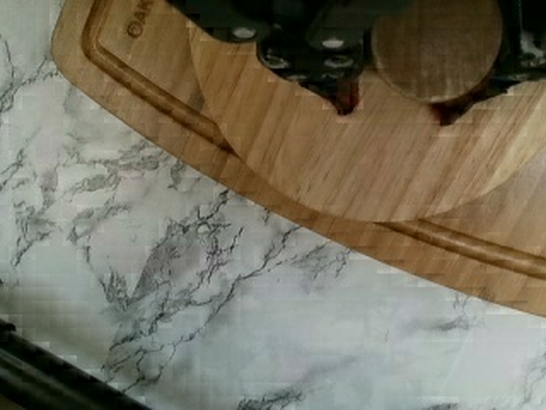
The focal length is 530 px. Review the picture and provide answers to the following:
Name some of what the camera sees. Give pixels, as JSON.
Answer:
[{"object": "lid", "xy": [369, 161]}]

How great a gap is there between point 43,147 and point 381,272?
0.193m

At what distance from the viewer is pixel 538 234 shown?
229 millimetres

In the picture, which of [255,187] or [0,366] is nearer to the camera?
[0,366]

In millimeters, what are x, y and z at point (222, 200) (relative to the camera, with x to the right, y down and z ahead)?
(-26, -2, 275)

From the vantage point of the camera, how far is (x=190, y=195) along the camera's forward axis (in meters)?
0.278

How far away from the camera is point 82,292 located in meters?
0.295

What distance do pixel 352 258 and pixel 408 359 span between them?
5.7 centimetres

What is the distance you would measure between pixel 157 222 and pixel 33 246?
7.5cm

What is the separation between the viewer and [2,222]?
0.303 m

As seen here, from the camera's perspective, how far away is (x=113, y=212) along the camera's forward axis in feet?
0.943

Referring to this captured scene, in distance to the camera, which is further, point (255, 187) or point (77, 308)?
point (77, 308)

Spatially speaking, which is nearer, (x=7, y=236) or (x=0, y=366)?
(x=0, y=366)

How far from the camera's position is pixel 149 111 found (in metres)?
0.261

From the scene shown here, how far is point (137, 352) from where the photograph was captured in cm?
29.1

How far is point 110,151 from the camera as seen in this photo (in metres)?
0.285

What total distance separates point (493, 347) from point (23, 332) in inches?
9.98

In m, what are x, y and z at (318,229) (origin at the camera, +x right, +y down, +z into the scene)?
(0.021, 0.012, 0.248)
